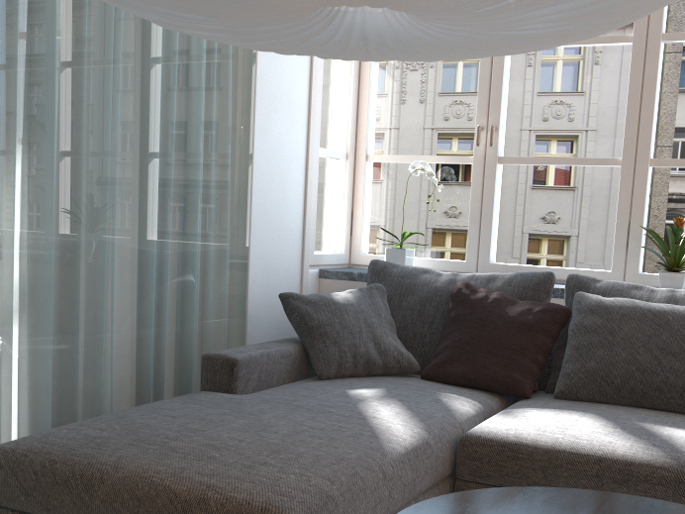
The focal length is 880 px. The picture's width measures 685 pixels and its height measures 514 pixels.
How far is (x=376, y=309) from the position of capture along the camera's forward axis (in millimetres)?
3593

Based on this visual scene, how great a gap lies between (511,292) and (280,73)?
1.37 meters

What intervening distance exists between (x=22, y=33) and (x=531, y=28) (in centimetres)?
151

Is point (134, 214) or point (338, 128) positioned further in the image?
point (338, 128)

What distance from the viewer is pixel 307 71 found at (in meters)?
4.06

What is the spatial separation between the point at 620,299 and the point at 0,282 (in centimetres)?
215

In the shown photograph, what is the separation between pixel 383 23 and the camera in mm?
2028

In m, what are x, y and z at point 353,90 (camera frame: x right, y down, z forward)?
(0.06, -0.83, 4.48)

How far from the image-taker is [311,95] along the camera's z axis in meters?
4.09

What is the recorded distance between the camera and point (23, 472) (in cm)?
218

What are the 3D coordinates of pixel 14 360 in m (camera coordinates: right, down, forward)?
(-0.98, 0.31, 2.60)

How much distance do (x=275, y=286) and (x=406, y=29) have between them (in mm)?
2063

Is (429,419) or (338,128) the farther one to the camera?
(338,128)

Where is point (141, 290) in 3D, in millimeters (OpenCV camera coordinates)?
(-713, 120, 3103)

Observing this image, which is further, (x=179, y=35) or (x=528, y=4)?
(x=179, y=35)

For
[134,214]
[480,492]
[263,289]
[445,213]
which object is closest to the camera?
[480,492]

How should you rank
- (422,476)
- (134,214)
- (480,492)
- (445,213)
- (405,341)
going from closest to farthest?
(480,492), (422,476), (134,214), (405,341), (445,213)

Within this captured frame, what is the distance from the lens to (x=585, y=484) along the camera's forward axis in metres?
2.51

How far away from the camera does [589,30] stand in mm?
1937

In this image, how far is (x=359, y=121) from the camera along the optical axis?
4522mm

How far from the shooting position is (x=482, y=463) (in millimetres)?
2651

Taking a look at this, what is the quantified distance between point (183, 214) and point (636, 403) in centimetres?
179

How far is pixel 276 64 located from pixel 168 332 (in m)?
1.29
